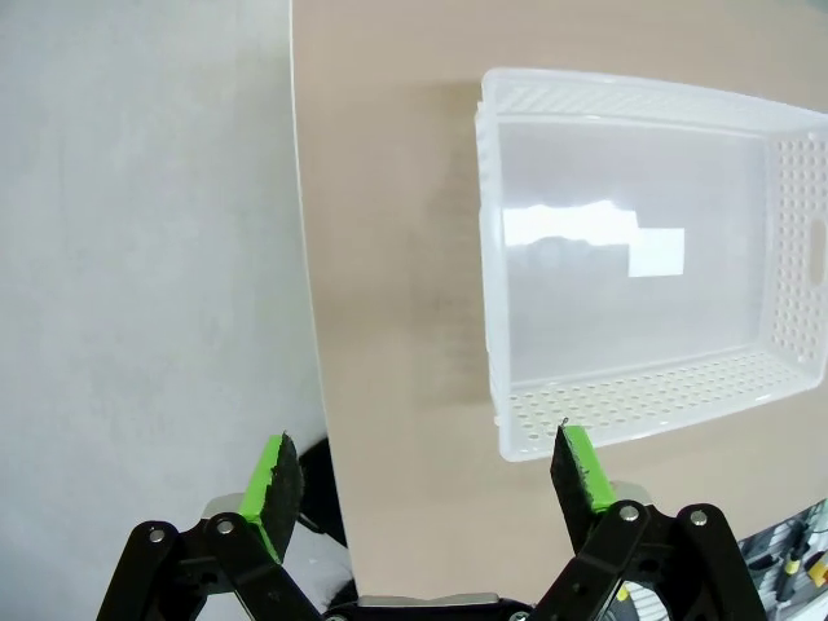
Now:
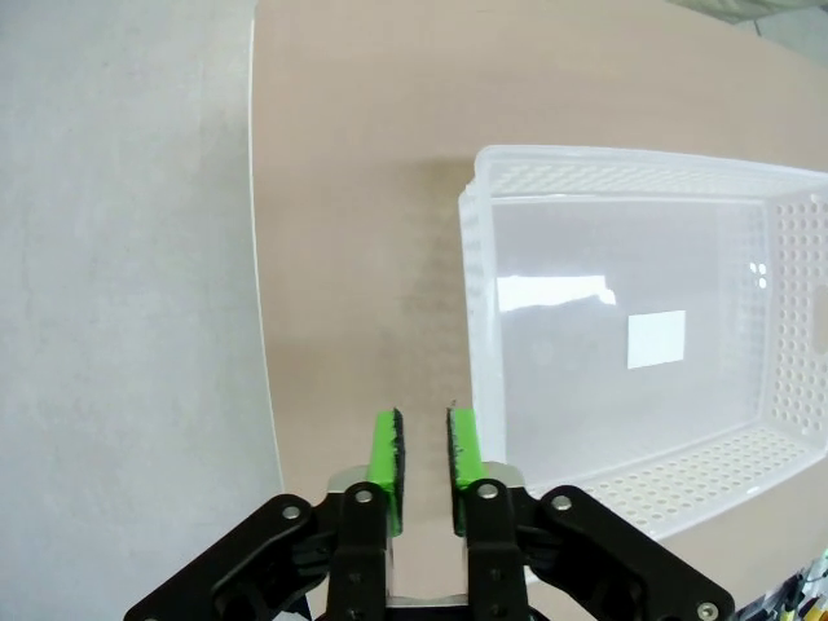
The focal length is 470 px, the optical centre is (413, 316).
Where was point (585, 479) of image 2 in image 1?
[587, 377]
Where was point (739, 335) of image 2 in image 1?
[738, 259]
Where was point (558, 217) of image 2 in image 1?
[565, 137]
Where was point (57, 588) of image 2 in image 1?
[91, 513]
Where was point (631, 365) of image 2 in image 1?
[632, 274]
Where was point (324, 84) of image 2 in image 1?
[355, 18]
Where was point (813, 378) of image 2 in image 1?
[808, 307]
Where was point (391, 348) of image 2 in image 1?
[413, 246]
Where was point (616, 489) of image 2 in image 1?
[616, 388]
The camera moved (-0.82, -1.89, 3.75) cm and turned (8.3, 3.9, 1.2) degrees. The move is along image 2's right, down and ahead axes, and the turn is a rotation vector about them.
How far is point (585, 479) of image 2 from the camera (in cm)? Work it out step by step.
Same point in image 1: (587, 377)
Lens distortion: too large to triangulate
Depth ~ 28.8 cm
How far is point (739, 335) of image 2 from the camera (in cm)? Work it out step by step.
Same point in image 1: (738, 259)
Lens distortion: too large to triangulate
Depth ~ 29.9 cm
